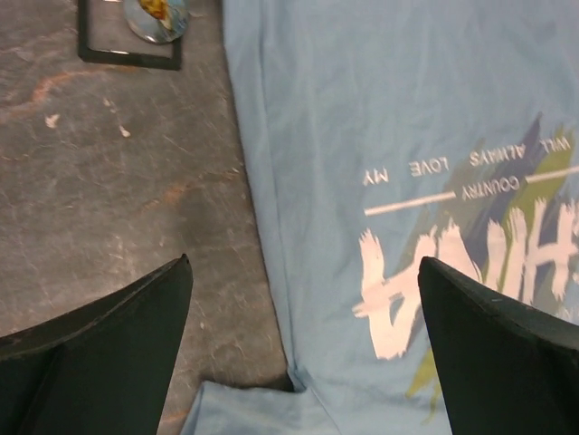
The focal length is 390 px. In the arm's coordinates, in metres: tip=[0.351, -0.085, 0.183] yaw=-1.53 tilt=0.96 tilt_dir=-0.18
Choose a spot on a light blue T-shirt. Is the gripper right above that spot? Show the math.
Light blue T-shirt: at (435, 115)
Where the gripper would land: (243, 251)
Error right in the image ≈ 0.179 m
Error up in the image ≈ 0.123 m
Image right, in the arm's axes = (cos(yaw), sin(yaw)) = (cos(-1.53), sin(-1.53)) = (0.041, -0.999)
Image up, in the arm's axes = (-sin(yaw), cos(yaw)) = (0.999, 0.041)
Move = error right * image right + error up * image up = 0.179 * (0.041, -0.999) + 0.123 * (0.999, 0.041) = (0.130, -0.174) m
New position = tip + move = (0.351, -0.085) + (0.130, -0.174) = (0.481, -0.259) m
Distance to move = sqrt(0.130^2 + (-0.174)^2) = 0.217 m
Lined up (within 0.02 m)? 0.217 >= 0.02, so no
